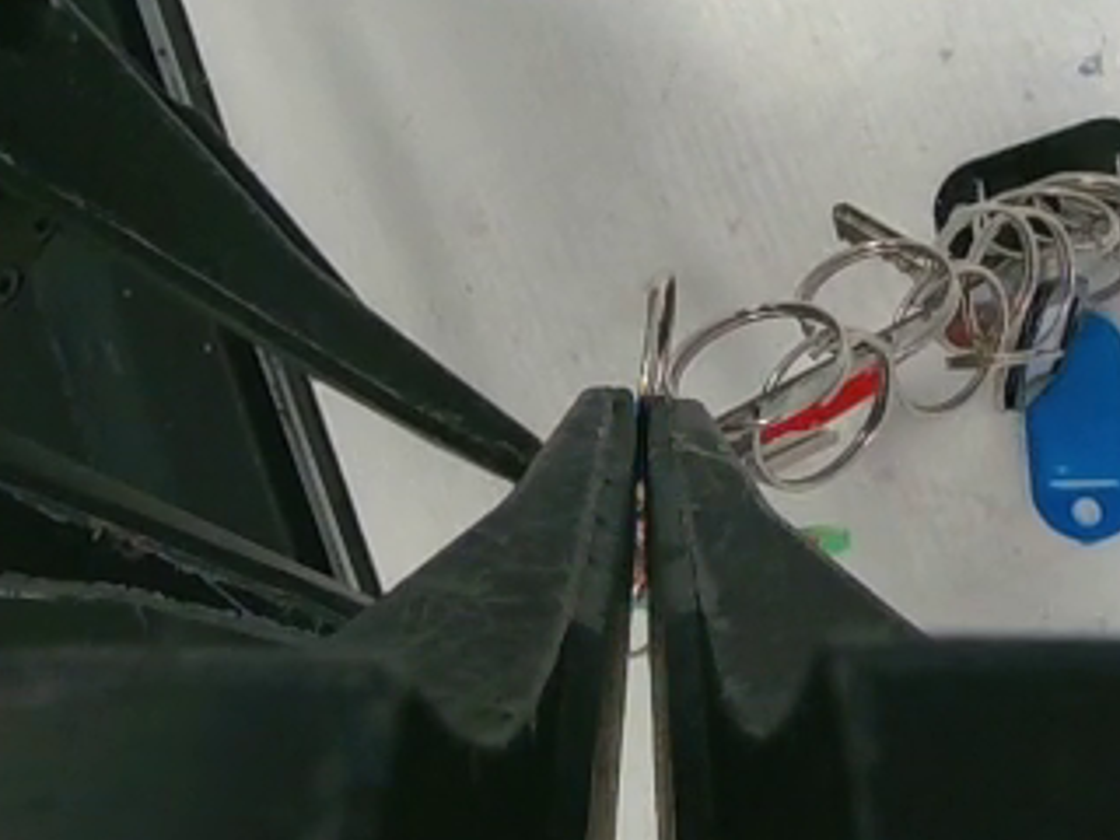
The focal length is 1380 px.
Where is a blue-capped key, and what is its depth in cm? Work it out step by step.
Position in the image: (1083, 456)
Edge pixels: (1073, 342), (1091, 541)
Size in pixels = √((1091 − 1073)² + (541 − 342)²) = 200 px
Real size ≈ 4.2 cm
Distance = focal length × real size / size in pixels = 1380 × 4.2 / 200 = 29.0 cm
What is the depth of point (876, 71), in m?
0.308
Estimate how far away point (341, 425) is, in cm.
37.6
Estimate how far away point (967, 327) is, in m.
0.292
